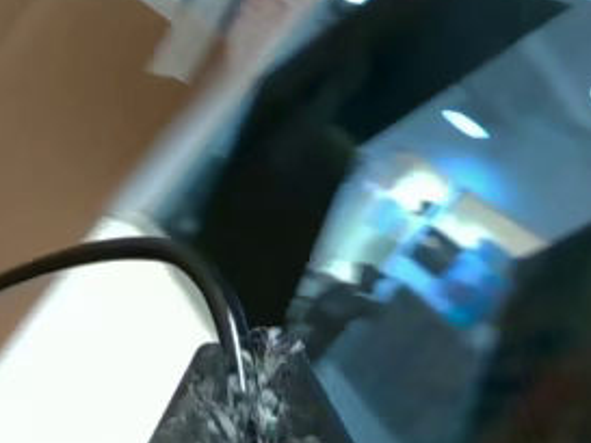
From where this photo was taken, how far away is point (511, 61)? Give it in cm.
Maybe 69 cm.
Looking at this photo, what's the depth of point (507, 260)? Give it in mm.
That's 603 mm.
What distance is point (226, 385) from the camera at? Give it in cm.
It's about 9 cm away.
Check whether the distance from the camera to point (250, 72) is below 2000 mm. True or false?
true
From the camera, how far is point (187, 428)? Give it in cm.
The camera is 7 cm from point (187, 428).
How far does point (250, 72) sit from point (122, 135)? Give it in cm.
I'd say 18 cm.
